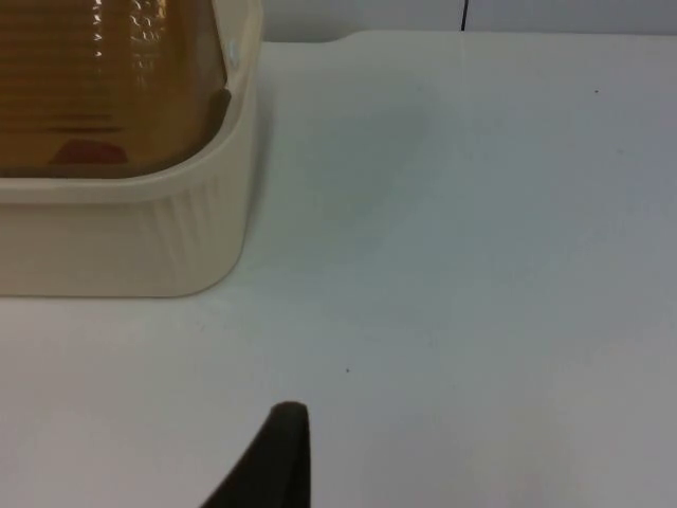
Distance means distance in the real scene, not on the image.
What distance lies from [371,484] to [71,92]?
285 millimetres

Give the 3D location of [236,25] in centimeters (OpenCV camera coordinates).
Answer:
(-6.9, -16.8, 44.2)

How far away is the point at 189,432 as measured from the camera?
1.351ft

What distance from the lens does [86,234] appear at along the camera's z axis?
1.359ft

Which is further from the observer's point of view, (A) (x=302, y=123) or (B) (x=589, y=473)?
(A) (x=302, y=123)

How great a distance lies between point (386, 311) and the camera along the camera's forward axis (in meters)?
0.470

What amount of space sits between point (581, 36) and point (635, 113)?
5.58 inches

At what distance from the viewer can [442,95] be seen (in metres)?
0.643

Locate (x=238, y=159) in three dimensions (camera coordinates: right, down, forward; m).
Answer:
(-0.065, -0.074, 0.423)

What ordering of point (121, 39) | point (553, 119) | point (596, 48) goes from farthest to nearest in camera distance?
point (596, 48) → point (553, 119) → point (121, 39)

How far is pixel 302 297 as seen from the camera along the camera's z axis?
0.479 meters

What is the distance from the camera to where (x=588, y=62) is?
675mm

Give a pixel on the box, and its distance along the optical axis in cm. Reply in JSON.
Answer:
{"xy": [126, 239], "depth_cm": 41.8}

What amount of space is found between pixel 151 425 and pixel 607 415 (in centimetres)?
29.1

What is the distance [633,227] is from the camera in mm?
520

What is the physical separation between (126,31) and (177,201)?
98 millimetres

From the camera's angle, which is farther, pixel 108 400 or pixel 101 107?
pixel 108 400

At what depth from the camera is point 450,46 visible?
701 mm
